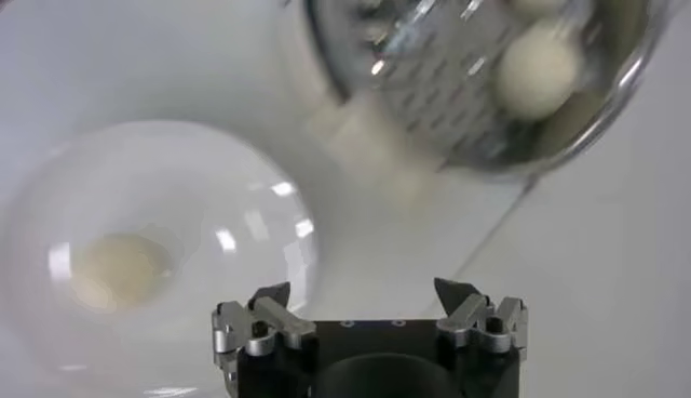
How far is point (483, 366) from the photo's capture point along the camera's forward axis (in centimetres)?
13.2

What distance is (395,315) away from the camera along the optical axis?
0.30 metres

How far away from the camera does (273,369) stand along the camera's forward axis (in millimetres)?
132

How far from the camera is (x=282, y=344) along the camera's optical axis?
0.476ft

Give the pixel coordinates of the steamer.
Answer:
[433,75]

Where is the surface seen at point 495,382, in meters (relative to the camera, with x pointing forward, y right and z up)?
(0.125, 0.052, -0.065)

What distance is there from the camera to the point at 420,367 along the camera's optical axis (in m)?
0.12

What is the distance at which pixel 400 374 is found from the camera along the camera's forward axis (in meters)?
0.12

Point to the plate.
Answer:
(217, 194)

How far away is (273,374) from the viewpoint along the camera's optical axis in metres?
0.13

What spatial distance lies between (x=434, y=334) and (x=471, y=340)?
1.5cm

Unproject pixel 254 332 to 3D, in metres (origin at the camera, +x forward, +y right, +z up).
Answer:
(0.145, -0.039, -0.054)

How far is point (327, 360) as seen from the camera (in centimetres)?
13.6
